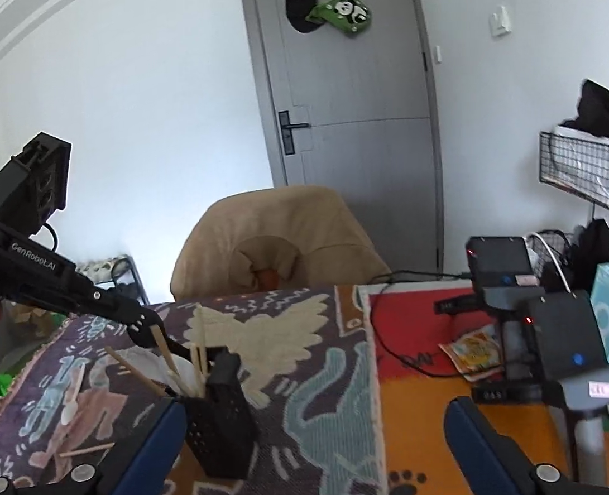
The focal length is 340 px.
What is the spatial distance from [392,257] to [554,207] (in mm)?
1251

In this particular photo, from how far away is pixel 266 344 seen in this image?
508 millimetres

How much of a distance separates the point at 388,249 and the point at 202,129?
121.5 cm

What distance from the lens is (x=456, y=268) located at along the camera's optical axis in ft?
5.273

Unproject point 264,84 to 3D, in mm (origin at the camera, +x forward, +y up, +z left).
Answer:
(1622, 845, 206)

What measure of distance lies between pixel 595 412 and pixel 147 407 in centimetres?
52.8

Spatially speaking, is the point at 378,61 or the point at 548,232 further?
the point at 378,61

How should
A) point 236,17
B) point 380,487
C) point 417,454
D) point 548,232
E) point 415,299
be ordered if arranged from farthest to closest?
point 236,17 → point 415,299 → point 548,232 → point 417,454 → point 380,487

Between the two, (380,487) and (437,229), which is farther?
(437,229)

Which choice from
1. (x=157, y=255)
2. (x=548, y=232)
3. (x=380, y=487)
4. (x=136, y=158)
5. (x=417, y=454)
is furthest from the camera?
(x=157, y=255)

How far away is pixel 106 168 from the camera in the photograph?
6.026 ft

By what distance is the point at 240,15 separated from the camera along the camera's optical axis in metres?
1.485

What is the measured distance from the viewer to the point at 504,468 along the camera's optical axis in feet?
0.207

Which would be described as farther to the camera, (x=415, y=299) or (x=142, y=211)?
(x=142, y=211)

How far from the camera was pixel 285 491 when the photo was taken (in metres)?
0.268

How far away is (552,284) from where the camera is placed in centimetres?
37.0

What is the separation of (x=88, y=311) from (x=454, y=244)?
1.650 m

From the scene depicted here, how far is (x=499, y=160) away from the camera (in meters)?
0.969

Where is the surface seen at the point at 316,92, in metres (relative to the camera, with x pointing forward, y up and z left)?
(1.623, 0.790, -0.053)

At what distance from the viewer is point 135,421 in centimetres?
38.0

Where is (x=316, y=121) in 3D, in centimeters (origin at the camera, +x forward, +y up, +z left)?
(167.9, 64.6, -5.5)

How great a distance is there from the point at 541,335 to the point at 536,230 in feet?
2.235

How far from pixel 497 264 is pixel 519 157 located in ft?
2.072
